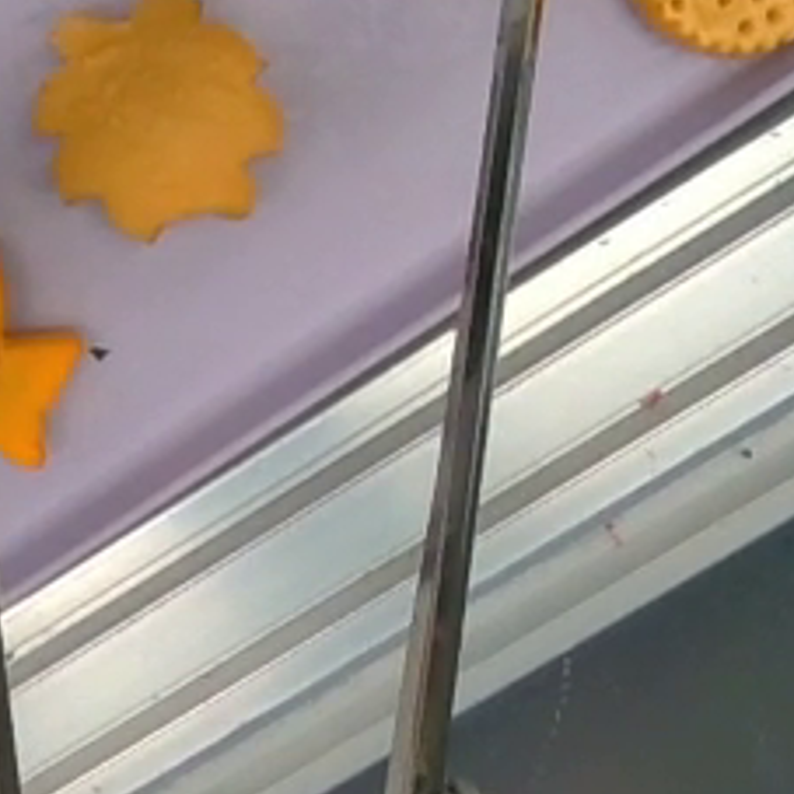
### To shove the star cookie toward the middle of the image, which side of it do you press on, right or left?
left

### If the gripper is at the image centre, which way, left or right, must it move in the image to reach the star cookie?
left

